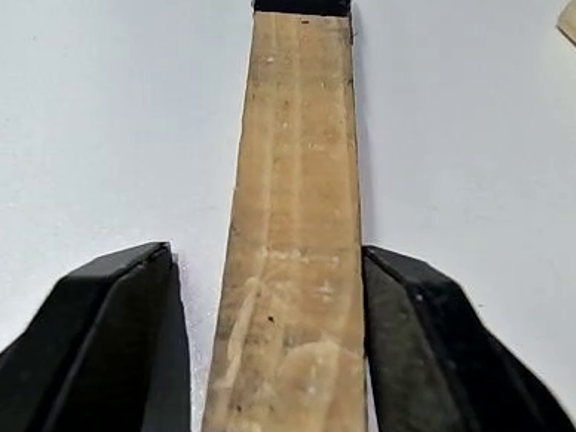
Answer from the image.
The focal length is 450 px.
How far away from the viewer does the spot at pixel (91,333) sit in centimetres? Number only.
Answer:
6.2
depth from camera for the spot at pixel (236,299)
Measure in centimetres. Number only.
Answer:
8.2
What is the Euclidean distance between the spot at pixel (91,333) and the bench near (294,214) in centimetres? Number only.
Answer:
4.6
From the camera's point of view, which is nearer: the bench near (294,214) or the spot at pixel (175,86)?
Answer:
bench near (294,214)
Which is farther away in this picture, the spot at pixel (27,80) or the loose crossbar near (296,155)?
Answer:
spot at pixel (27,80)
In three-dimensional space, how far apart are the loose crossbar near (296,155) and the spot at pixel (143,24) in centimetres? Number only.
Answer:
7.7
